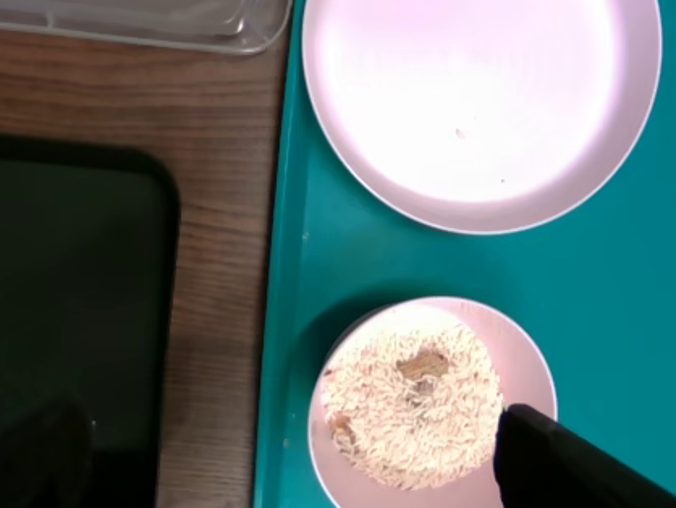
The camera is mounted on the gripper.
Input: quick one: does the small white bowl located at <460, 505> move right or left to get to the teal tray located at <610, 279>? Format: JSON
Output: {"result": "right"}
Input: Based on the image, should the gripper go left or right to approach the white plate located at <484, 46>? Format: JSON
Output: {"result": "right"}
Input: To get to the white plate located at <484, 46>, does the teal tray located at <610, 279> need to travel up or down in the frame? Format: JSON
Output: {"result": "up"}
